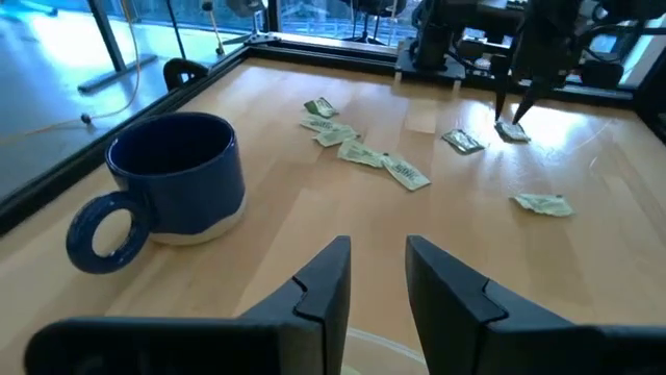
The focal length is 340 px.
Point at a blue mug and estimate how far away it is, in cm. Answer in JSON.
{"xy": [172, 156], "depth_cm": 34.5}
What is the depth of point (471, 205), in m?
0.379
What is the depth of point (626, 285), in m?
0.304
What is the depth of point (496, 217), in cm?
36.7
